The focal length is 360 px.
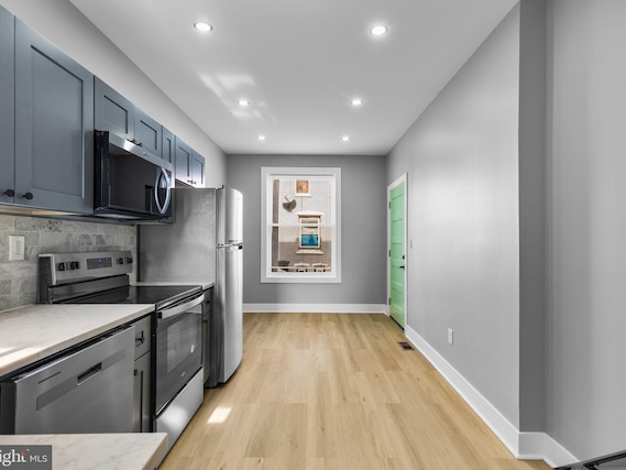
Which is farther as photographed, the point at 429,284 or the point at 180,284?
the point at 429,284

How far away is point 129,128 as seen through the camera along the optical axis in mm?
2404

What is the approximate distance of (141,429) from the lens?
190 cm

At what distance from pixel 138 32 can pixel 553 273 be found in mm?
2986

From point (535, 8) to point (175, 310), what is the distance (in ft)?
9.05

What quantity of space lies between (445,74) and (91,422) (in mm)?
3273

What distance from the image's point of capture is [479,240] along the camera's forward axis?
252 cm

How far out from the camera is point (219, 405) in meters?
2.72

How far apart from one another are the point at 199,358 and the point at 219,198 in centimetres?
127

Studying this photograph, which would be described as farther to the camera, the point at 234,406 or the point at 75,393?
the point at 234,406

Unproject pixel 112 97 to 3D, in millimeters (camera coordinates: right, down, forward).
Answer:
(-1195, -823, 2205)

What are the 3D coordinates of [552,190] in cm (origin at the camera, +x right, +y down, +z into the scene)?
(132, -24, 192)

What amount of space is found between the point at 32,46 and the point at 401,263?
4298 millimetres

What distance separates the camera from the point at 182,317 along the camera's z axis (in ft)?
7.87

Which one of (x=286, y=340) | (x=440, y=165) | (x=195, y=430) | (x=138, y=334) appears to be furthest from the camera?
(x=286, y=340)

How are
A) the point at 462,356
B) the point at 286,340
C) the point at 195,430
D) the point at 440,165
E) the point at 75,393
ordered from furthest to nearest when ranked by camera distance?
the point at 286,340 > the point at 440,165 > the point at 462,356 > the point at 195,430 > the point at 75,393

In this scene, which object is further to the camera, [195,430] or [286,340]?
[286,340]

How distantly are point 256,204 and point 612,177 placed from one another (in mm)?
4978

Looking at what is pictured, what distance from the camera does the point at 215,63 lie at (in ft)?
9.41

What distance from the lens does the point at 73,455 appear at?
63cm

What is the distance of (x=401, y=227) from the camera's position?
4941 millimetres

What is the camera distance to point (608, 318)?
60.7 inches

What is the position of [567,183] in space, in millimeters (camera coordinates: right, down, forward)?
(1318, -268, 1810)
